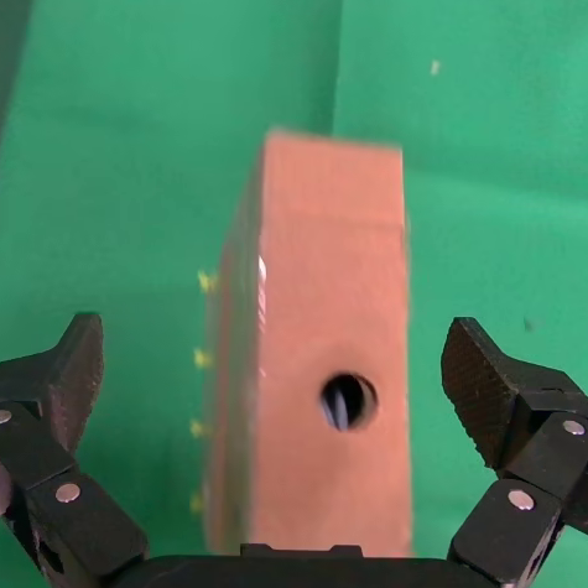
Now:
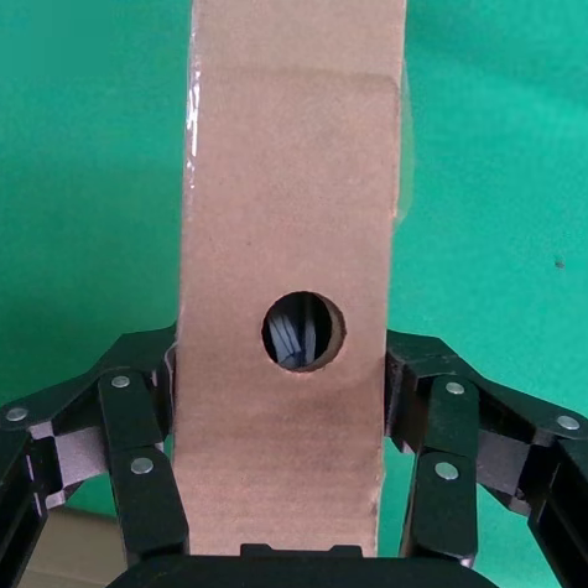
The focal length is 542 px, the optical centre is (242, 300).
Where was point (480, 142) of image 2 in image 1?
[436, 231]
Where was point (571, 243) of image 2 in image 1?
[535, 305]
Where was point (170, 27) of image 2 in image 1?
[157, 176]
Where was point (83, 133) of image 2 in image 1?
[92, 271]
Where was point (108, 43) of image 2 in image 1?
[106, 196]
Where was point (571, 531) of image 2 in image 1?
on the gripper
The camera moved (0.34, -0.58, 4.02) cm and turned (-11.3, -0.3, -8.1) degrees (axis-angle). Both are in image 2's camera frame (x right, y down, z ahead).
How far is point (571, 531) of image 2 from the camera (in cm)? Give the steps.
Same point in image 1: it moves with the camera, so can't triangulate
Estimated depth ≈ 9.6 cm
